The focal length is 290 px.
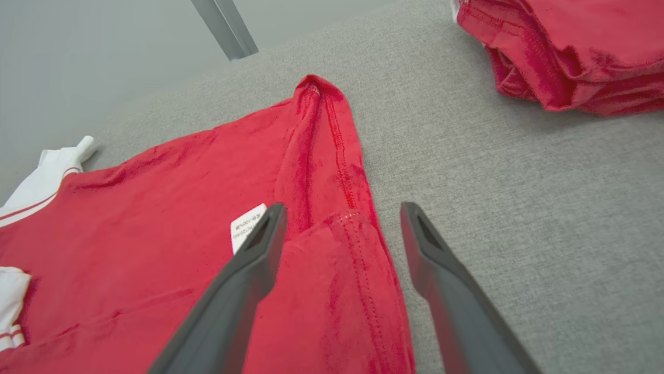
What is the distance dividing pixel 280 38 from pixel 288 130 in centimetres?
49.5

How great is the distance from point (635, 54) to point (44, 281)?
1.370 feet

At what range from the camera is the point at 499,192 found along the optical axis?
15.9 cm

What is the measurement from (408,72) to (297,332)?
20.7cm

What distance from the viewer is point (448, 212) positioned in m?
0.16

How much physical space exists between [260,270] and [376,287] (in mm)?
77

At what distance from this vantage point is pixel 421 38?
0.858 ft

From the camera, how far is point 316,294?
0.477 feet

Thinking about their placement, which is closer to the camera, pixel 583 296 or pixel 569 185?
pixel 583 296

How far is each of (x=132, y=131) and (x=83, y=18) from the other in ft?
1.49

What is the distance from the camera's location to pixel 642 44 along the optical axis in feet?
0.46

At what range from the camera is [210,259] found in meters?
0.19

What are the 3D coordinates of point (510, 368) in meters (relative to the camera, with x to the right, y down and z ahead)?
(0.035, 0.035, 0.055)

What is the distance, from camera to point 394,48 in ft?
0.87

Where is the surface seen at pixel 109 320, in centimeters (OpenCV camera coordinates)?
(-14.3, 8.6, 18.0)

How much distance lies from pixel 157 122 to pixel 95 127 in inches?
5.40

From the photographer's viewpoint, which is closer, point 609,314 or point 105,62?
point 609,314

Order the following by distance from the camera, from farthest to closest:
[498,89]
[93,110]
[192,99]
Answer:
[93,110], [192,99], [498,89]

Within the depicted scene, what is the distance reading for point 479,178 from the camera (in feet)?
0.55

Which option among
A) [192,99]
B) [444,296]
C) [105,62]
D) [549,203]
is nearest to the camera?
[444,296]

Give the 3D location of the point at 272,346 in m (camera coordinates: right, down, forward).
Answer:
(-0.029, 0.078, 0.140)

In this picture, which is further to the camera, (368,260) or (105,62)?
(105,62)

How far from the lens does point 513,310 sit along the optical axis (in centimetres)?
12.9
